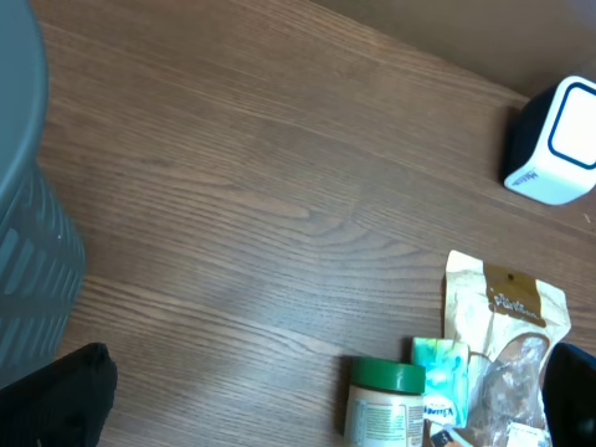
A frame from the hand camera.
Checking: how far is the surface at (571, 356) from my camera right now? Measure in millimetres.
Around 82 millimetres.
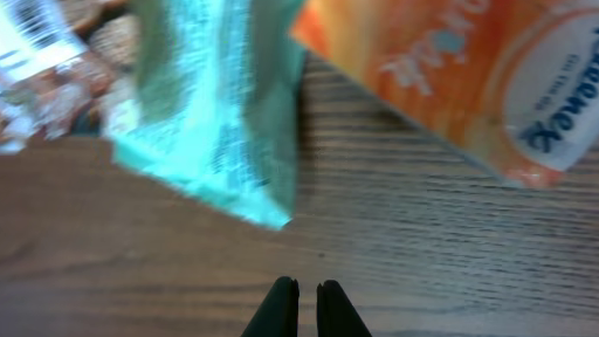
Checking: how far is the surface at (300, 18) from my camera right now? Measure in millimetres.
Around 97 millimetres.
